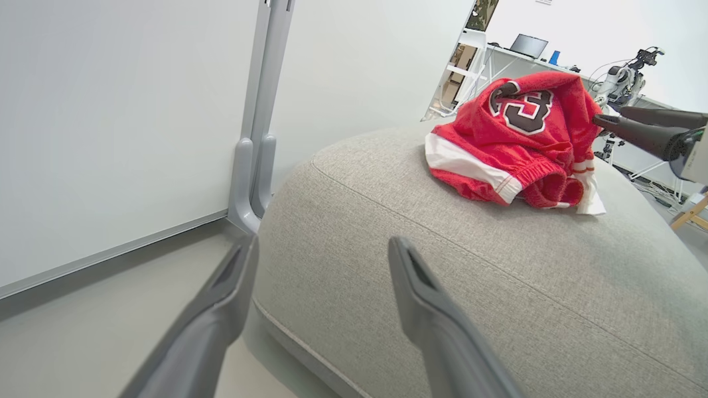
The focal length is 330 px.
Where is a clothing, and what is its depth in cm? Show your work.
Position in the image: (513, 153)
Edge pixels: (514, 78), (514, 198)
Size in pixels = 198 - 78 = 120 px
Actual size ≈ 12.1 cm
Distance from the camera = focal length * actual size / size in pixels = 330 * 12.1 / 120 = 33.3 cm
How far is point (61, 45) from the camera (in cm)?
33.3
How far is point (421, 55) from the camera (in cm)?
104.8
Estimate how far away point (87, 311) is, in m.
0.492
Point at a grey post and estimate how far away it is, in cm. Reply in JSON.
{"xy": [261, 132], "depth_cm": 65.4}
